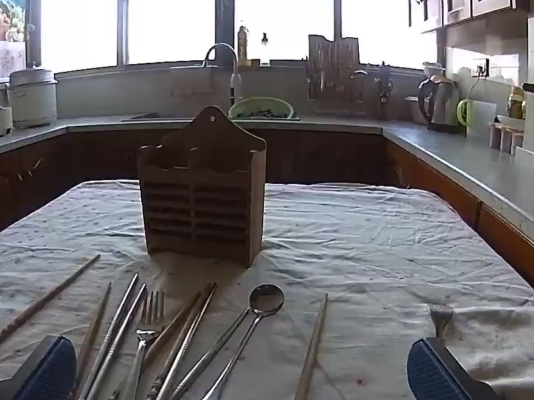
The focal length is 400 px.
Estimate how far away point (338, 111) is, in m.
1.906
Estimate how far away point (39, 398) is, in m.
0.078
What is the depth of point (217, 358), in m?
0.316
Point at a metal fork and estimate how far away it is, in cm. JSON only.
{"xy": [152, 316], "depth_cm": 37.0}
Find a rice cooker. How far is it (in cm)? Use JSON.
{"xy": [31, 88], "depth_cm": 169.4}
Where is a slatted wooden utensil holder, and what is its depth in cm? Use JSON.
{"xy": [201, 181], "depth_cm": 46.1}
